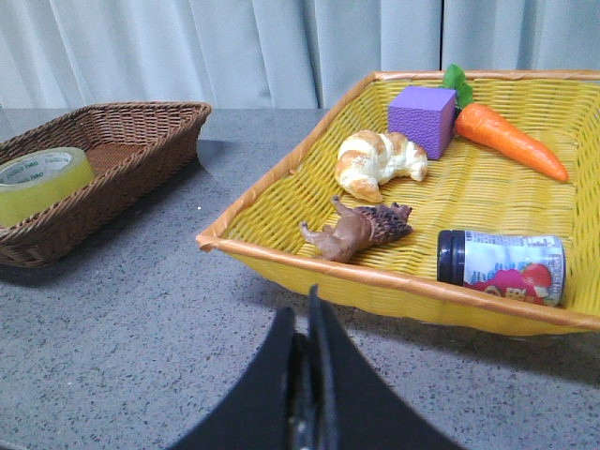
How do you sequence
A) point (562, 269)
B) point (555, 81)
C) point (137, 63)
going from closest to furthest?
point (562, 269)
point (555, 81)
point (137, 63)

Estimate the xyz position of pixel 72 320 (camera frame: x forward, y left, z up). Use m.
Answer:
(0.384, 0.185, -0.087)

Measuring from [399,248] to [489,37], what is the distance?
413 millimetres

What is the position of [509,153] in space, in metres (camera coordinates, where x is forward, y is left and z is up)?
(0.489, -0.223, 0.064)

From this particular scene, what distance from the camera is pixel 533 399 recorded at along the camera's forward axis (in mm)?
274

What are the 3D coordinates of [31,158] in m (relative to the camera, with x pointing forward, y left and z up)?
(0.545, 0.311, 0.065)

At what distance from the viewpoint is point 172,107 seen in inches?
25.50

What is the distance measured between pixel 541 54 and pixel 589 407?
1.710ft

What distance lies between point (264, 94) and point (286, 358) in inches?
29.59

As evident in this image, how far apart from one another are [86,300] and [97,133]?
0.38 metres

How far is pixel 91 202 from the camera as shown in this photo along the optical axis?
1.508ft

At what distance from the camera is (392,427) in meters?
0.07

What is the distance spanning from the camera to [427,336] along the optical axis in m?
0.32

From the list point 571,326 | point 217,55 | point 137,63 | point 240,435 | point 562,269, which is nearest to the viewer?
point 240,435

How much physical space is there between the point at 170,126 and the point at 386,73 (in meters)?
0.31

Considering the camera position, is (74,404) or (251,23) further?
(251,23)

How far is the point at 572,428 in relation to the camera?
25.6cm

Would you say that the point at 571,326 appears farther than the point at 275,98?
No

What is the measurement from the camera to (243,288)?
15.46 inches

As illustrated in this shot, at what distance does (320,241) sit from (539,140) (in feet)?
1.03

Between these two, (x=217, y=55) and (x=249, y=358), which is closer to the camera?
(x=249, y=358)

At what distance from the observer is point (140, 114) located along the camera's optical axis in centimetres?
67.4

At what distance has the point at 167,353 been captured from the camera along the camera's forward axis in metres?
0.34
